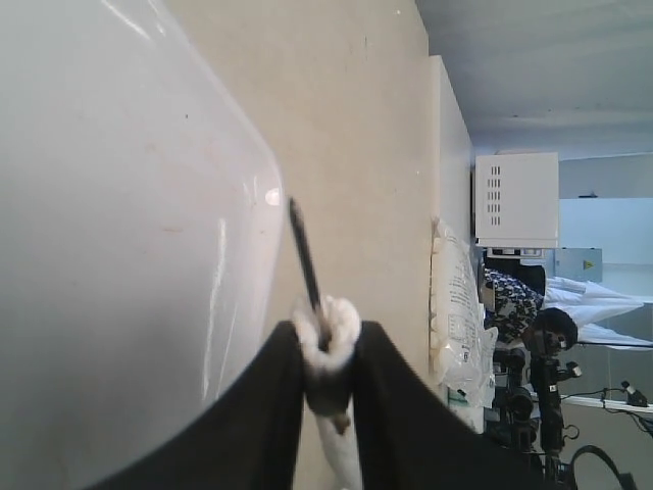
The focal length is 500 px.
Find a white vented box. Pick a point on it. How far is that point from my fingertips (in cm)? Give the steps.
Where the fingertips would meet: pixel (331, 355), depth ≈ 12.0 cm
White vented box: pixel (515, 193), depth ≈ 154.6 cm
Ahead = object depth - fingertip depth = 154.6 - 12.0 = 142.6 cm
Right of the fingertips ≈ 58.3 cm
Down from the fingertips ≈ -11.8 cm
Straight-line distance = sqrt(ahead^2 + right^2 + down^2) = sqrt(142.6^2 + 58.3^2 + (-11.8)^2) = 154.5 cm
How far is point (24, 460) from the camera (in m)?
0.14
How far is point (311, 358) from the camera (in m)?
0.10
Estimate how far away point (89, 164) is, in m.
0.16
